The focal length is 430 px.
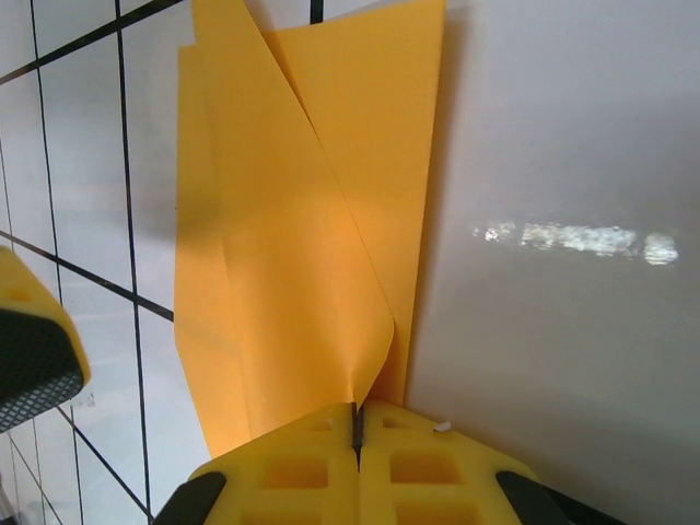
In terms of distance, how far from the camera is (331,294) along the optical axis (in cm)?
9.3

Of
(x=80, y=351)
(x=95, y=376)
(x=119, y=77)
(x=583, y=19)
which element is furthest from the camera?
(x=95, y=376)

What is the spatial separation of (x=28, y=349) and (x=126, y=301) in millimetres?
106

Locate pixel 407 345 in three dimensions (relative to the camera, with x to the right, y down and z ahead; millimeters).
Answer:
(11, 15, 84)

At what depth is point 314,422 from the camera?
8.0cm

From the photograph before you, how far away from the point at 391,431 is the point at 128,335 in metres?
0.145

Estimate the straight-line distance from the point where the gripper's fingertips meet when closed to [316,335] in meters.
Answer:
0.022

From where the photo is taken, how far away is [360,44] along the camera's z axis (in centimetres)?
8.0

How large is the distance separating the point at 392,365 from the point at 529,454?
2.9 centimetres

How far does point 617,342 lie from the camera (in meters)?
0.061

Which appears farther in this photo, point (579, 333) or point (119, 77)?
point (119, 77)

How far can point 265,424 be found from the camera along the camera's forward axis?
11.3cm

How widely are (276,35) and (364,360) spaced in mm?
73

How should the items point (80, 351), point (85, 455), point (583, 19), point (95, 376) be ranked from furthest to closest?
point (85, 455) → point (95, 376) → point (80, 351) → point (583, 19)

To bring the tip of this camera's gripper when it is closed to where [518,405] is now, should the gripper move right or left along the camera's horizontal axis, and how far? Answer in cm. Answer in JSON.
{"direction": "right", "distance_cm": 2.6}

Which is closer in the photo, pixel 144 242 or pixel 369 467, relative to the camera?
pixel 369 467

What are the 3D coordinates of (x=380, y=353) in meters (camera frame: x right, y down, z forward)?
(0.006, 0.017, 0.086)

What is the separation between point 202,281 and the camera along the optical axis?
0.432 ft

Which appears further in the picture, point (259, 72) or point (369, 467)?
point (259, 72)

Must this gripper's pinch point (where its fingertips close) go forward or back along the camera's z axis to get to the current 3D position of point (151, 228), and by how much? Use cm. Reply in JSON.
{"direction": "forward", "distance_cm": 6.0}

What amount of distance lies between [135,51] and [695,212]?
0.162m

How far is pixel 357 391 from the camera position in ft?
0.299

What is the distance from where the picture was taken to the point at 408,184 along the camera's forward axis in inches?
3.08

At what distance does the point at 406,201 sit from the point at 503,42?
0.029m

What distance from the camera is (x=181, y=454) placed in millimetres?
161

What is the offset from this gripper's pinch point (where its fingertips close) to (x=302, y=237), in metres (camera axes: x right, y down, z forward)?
(-0.013, -0.041, 0.003)

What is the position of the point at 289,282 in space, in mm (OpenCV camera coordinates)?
(-14, 4, 101)
